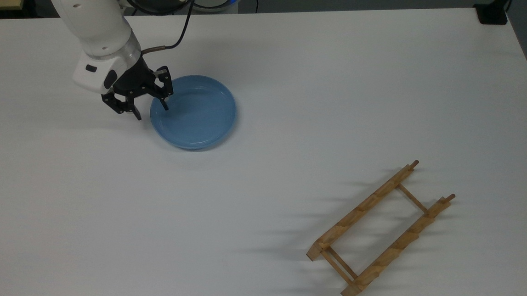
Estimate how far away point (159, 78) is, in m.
0.81
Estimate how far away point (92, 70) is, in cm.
68.5
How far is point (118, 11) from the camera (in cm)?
63.9
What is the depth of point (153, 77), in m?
0.80
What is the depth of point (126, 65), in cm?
70.3
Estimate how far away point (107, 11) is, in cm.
61.4
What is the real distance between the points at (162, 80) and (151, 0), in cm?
19.9
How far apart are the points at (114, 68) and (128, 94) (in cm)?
11.7
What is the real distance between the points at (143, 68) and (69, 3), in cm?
19.0
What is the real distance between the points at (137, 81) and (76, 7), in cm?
19.0
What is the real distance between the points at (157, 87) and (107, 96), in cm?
10.2
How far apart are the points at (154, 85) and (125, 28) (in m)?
0.18
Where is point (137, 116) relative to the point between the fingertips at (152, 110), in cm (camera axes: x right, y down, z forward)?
-2.8, 1.4, -1.7
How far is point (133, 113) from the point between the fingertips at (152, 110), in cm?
4.2
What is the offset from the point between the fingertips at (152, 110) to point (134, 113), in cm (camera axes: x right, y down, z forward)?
-3.0, 0.9, -3.0
